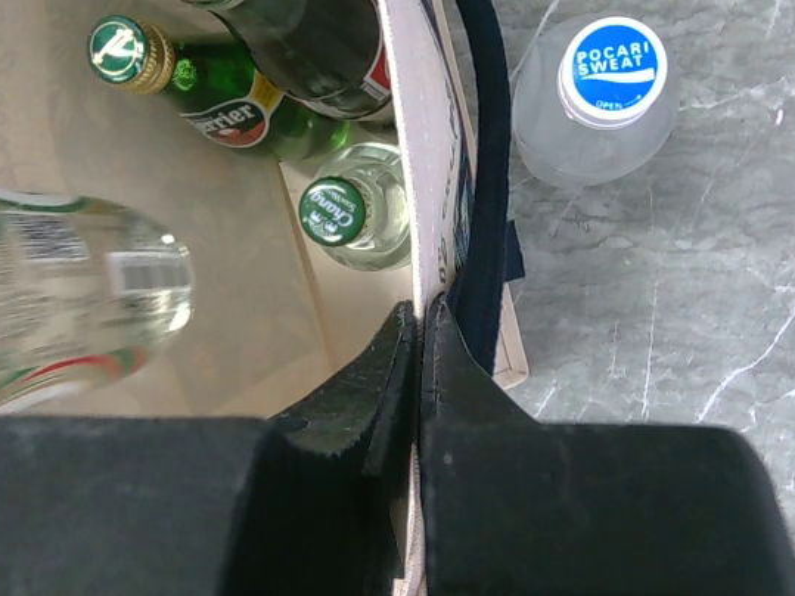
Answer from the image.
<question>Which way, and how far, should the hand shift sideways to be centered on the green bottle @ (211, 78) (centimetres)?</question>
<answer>9.6 cm left</answer>
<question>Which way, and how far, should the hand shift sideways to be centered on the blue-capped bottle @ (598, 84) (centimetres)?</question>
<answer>5.0 cm right</answer>
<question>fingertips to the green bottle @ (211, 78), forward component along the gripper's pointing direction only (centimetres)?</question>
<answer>About 13.4 cm</answer>
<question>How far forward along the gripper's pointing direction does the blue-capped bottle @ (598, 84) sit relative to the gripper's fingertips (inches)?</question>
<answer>About 2.5 in</answer>
